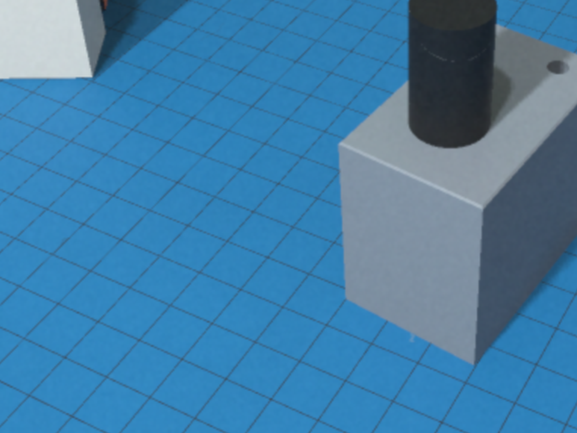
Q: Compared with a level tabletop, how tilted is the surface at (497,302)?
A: 90 degrees
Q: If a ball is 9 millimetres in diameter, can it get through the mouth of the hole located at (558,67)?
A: no
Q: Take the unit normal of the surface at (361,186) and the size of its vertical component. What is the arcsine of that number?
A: 0 degrees
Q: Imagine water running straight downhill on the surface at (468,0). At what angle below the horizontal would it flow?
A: 0 degrees
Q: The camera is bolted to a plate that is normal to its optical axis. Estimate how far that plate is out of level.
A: 46 degrees
